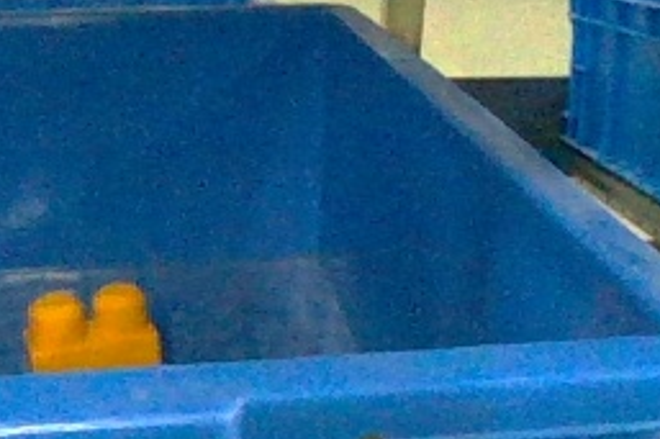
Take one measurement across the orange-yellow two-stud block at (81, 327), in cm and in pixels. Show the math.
True size ≈ 6.2 cm
Edges: (25, 332), (151, 323)
Size in the image = √((151 - 25)² + (332 - 323)²) = 126 px
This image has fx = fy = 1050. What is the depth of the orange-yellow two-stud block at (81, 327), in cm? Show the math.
Distance = focal length · true size / size in the image = 1050 · 6.2 / 126 = 51.7 cm
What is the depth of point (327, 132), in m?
0.65
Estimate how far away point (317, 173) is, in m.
0.69
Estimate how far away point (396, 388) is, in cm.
21.2
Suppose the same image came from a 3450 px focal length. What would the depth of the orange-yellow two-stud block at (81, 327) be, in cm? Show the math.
Distance = focal length · true size / size in the image = 3450 · 6.2 / 126 = 169.8 cm
